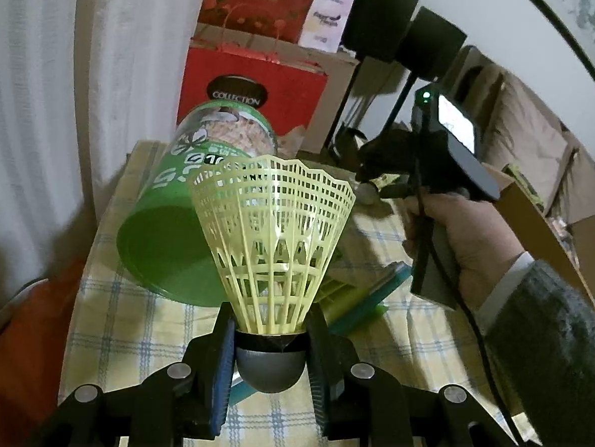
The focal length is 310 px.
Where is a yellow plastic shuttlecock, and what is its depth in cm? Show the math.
Pixel: (273, 216)
Endpoints: (229, 299), (284, 160)
Size in pixels = √((284 − 229)² + (299 − 160)²) = 149 px
Real size ≈ 5.0 cm
Distance from the camera = focal length × real size ÷ size in pixels = 310 × 5.0 ÷ 149 = 10.4 cm
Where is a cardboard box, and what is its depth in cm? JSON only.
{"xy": [340, 67], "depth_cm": 60.5}
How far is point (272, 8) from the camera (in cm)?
51.2
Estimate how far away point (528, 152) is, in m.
0.797
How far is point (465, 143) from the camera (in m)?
0.245
